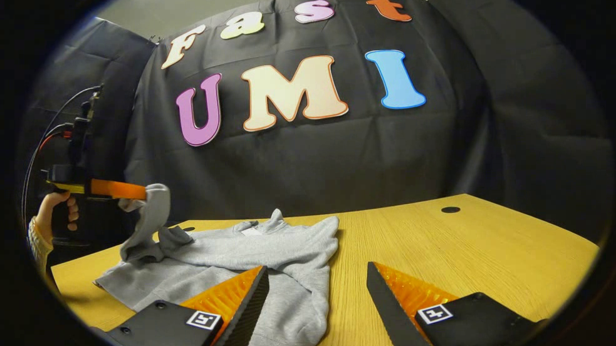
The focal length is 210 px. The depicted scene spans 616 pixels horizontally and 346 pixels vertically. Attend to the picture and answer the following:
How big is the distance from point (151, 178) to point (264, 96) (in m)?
0.741

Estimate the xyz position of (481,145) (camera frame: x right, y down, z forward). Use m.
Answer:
(0.635, -0.125, 0.524)

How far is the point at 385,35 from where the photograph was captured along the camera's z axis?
56.5cm

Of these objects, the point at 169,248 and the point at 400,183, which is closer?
the point at 169,248

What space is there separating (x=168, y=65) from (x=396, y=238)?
4.245 feet

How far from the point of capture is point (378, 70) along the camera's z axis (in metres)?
0.581

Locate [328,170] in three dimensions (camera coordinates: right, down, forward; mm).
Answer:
(66, -9, 638)

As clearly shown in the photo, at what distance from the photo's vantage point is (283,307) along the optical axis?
7.09 inches

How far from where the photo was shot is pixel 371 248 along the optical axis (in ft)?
1.067

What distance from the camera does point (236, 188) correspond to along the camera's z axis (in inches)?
27.89

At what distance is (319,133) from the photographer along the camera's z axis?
2.077 feet

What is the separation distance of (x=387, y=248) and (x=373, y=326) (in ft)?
0.635

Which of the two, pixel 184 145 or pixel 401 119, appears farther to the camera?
pixel 184 145

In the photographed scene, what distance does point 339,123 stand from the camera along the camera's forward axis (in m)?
0.619

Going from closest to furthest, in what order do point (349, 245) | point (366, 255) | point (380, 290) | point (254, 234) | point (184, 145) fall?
point (380, 290) → point (366, 255) → point (349, 245) → point (254, 234) → point (184, 145)

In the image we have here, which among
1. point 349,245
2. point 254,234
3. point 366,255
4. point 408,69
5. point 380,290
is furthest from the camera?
point 408,69

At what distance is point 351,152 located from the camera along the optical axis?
61.9cm

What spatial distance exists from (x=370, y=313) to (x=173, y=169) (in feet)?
3.034

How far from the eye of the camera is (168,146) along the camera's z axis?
0.751 metres

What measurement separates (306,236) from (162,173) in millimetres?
797

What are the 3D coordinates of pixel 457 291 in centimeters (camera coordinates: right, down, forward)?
(17.3, 15.5, 14.2)

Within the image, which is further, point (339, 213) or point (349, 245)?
point (339, 213)

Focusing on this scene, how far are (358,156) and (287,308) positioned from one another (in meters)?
0.528
